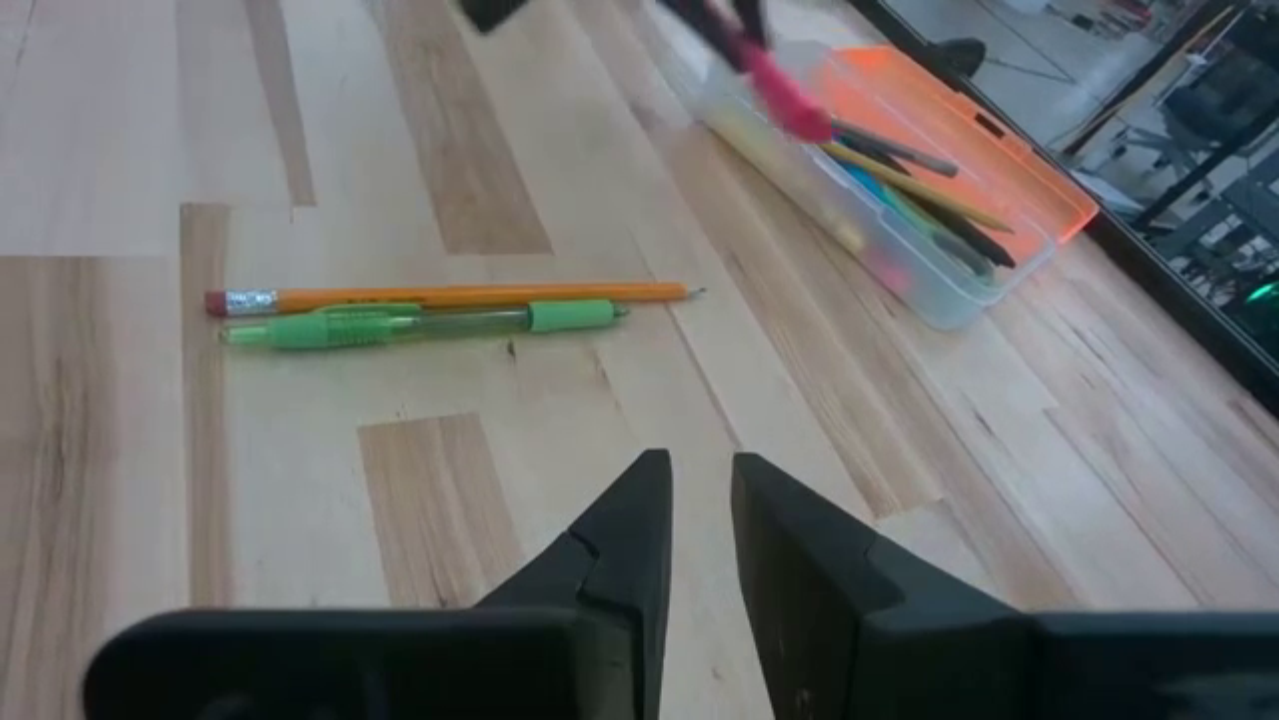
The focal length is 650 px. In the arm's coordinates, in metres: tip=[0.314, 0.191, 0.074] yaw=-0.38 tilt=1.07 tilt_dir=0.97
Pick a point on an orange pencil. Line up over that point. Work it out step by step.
Orange pencil: at (450, 299)
Where the gripper would land: (549, 634)
Error right in the image ~ -0.048 m
Error up in the image ~ 0.111 m
Image right, in the arm's axes = (cos(yaw), sin(yaw)) = (cos(-0.38), sin(-0.38)) = (0.929, -0.371)
Image up, in the arm's axes = (-sin(yaw), cos(yaw)) = (0.371, 0.929)
Move = error right * image right + error up * image up = -0.048 * (0.929, -0.371) + 0.111 * (0.371, 0.929) = (-0.003, 0.121) m
New position = tip + move = (0.314, 0.191) + (-0.003, 0.121) = (0.311, 0.312) m
Distance to move = sqrt((-0.003)**2 + 0.121**2) = 0.121 m
Lined up before the move (within 0.02 m)? 0.121 >= 0.02, so no
